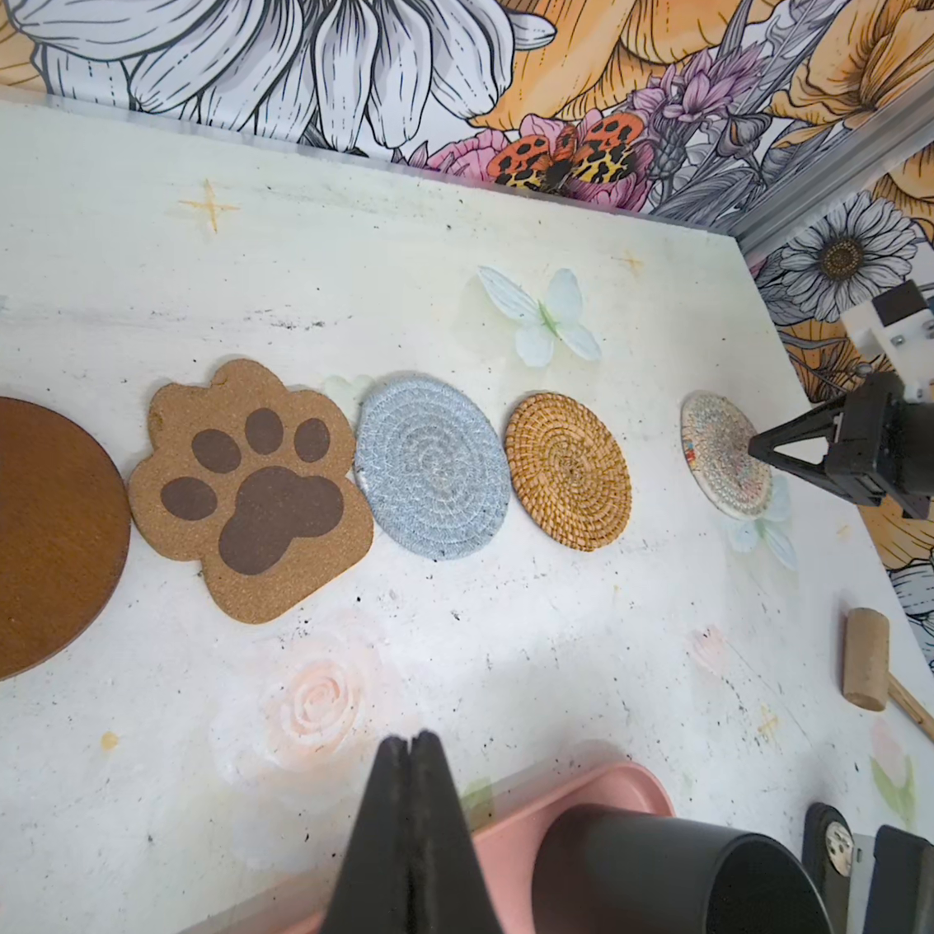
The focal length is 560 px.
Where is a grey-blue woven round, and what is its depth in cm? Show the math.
Position in the image: (428, 453)
Endpoints: (388, 381), (473, 552)
Span in pixels = √((473 - 388)² + (552 - 381)²) = 191 px
True span ≈ 10.8 cm
Depth = focal length · true span / span in pixels = 560 · 10.8 / 191 = 31.7 cm
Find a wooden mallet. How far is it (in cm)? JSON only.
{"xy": [873, 687], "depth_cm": 42.4}
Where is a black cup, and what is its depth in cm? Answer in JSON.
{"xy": [648, 889], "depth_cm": 22.5}
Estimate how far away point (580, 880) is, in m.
0.255
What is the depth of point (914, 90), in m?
0.517
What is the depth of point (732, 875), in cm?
24.9
